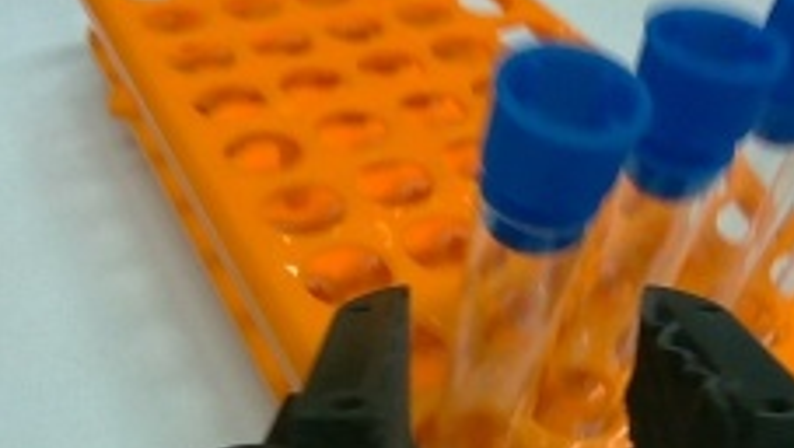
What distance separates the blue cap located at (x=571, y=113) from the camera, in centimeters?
I'd say 8.3 cm.

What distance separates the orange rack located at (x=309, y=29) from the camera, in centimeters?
I'd say 21.7 cm.

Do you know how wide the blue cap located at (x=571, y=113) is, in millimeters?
Approximately 14 mm.

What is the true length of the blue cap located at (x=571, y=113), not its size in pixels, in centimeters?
Roughly 2.2 cm at its longest.

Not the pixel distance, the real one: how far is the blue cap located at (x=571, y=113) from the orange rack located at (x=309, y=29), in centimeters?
Just about 15.7 cm.

